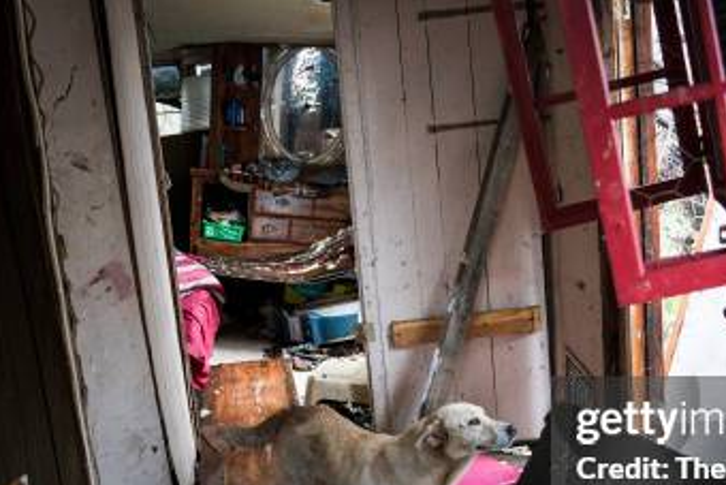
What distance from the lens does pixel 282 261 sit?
19.9 feet

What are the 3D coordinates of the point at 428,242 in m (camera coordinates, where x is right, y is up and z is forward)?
(0.26, 0.00, 3.34)

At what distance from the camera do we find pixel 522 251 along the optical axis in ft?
11.0

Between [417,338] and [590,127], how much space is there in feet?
7.97

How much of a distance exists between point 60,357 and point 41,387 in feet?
0.33

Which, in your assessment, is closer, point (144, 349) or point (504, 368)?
point (144, 349)

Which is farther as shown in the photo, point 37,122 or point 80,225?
point 80,225

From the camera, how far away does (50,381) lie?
1775mm

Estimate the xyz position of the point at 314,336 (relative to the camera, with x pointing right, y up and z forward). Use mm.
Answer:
(-312, -624, 5647)

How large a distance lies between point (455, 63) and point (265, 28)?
3397 millimetres

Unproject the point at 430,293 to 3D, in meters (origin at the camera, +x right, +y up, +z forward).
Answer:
(0.27, -0.21, 3.38)

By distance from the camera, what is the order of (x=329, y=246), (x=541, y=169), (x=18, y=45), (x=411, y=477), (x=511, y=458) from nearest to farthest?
(x=541, y=169) < (x=18, y=45) < (x=411, y=477) < (x=511, y=458) < (x=329, y=246)

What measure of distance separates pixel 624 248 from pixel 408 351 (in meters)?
2.45

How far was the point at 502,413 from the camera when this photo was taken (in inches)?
136

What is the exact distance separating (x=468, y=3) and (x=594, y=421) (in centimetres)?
203

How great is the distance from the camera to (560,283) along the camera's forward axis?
331 centimetres

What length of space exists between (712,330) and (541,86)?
1072 mm

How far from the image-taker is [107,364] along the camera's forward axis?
2.74 m

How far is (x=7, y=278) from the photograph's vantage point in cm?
166

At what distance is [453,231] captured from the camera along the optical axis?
3.33 metres

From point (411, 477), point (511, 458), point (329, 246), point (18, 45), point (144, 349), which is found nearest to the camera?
point (18, 45)

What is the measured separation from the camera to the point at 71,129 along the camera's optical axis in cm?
264

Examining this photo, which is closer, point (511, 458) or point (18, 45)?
point (18, 45)
